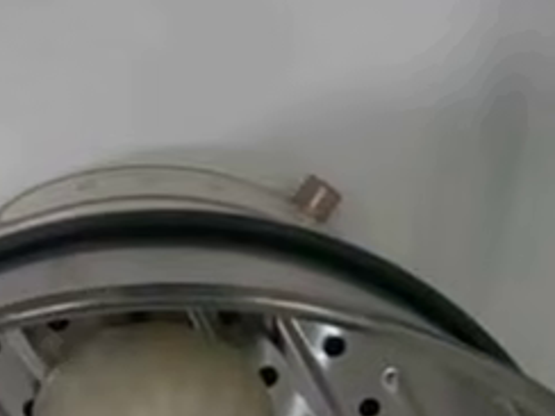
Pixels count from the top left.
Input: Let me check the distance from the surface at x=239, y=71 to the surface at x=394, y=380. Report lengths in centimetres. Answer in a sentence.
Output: distance from the surface at x=239, y=71 to the surface at x=394, y=380 is roughly 17.6 cm
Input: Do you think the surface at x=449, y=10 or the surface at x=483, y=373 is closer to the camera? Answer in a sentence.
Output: Of the two, the surface at x=449, y=10 and the surface at x=483, y=373, the one nearest the camera is the surface at x=483, y=373.
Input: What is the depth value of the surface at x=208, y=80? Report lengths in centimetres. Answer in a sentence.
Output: Measured from the camera, the surface at x=208, y=80 is 36.3 cm away.
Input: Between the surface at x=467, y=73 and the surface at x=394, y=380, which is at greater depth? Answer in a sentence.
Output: Looking at the surface at x=467, y=73 and the surface at x=394, y=380, the one further back is the surface at x=467, y=73.
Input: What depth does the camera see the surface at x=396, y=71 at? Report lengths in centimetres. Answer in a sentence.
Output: The z-distance from the camera to the surface at x=396, y=71 is 38.4 cm.
